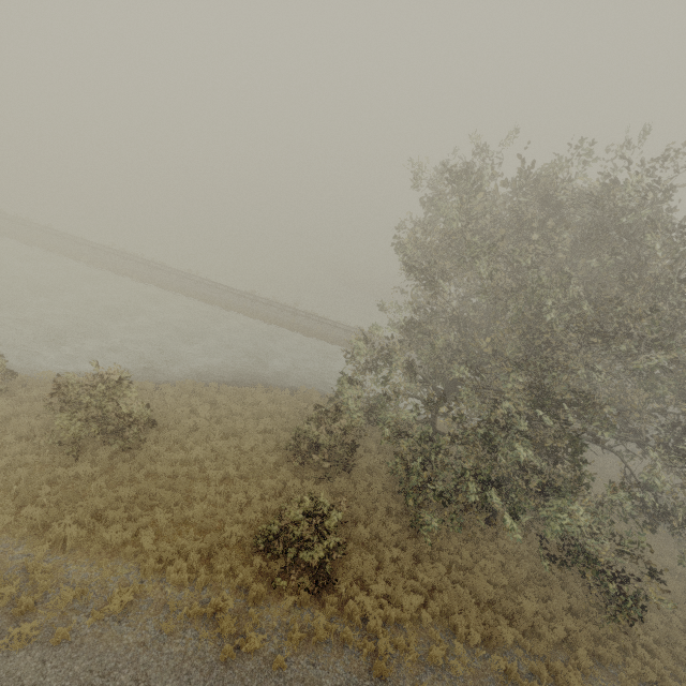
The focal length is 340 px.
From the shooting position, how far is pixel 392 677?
30.5 ft

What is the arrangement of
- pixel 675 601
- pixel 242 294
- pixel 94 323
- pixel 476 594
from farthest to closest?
pixel 242 294 → pixel 94 323 → pixel 675 601 → pixel 476 594

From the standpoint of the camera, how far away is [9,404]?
13.4 m

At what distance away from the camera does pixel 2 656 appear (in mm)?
7281

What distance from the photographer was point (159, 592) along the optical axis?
931cm

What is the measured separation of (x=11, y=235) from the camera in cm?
3041

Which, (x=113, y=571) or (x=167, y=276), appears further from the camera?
(x=167, y=276)

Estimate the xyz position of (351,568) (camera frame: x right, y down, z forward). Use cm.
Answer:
(28, 782, 1188)

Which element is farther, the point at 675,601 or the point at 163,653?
the point at 675,601

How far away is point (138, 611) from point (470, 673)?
938 cm

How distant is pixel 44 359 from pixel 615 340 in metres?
23.6

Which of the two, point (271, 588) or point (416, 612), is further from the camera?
point (416, 612)

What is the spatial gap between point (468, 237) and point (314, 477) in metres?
11.4

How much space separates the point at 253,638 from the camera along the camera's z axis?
8.75 m

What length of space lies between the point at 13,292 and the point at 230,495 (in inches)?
851

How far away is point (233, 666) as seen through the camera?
8398 millimetres

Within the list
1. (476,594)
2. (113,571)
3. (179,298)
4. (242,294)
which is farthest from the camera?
(242,294)

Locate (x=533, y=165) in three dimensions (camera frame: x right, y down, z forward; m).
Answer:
(6.17, -5.75, 11.12)

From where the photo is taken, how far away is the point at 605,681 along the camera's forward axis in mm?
11188

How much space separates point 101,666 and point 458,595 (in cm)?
1074

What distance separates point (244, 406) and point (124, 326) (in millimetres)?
11608

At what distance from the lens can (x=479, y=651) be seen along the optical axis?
1073cm
